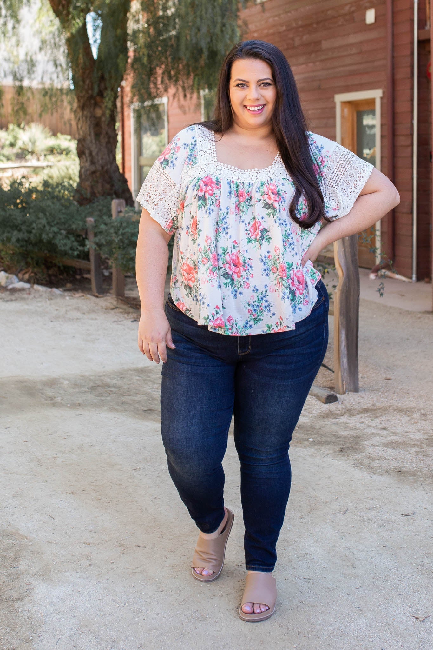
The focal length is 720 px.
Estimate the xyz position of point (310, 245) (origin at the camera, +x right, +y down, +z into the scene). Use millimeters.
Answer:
(277, -234, 2121)

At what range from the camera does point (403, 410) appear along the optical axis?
412cm

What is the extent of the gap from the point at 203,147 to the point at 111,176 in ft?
24.0

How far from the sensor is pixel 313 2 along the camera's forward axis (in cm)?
952

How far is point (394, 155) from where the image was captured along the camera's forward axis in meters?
8.38

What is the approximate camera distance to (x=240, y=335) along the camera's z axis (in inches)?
78.8

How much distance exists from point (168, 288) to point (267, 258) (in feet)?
19.5

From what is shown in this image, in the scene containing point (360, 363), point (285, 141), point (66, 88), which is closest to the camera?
point (285, 141)

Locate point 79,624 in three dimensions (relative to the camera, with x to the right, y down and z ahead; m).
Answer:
(-0.41, 0.90, 2.17)

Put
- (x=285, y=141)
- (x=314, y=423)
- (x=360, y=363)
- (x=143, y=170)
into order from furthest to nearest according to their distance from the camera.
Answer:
(x=143, y=170) → (x=360, y=363) → (x=314, y=423) → (x=285, y=141)

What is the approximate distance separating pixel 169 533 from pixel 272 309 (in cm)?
117

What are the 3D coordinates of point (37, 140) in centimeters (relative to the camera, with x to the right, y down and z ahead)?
(-497, -512, 2006)

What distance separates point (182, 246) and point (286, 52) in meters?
9.11

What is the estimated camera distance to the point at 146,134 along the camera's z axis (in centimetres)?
1470

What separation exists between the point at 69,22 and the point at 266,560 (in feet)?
24.9

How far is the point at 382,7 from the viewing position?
8.32m

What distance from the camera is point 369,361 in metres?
5.11

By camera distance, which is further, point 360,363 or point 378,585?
point 360,363

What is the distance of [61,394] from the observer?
4.43 metres

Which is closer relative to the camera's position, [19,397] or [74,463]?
[74,463]

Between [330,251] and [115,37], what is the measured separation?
4.88 metres

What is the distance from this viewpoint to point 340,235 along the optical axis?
2215 millimetres

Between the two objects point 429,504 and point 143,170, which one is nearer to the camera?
point 429,504
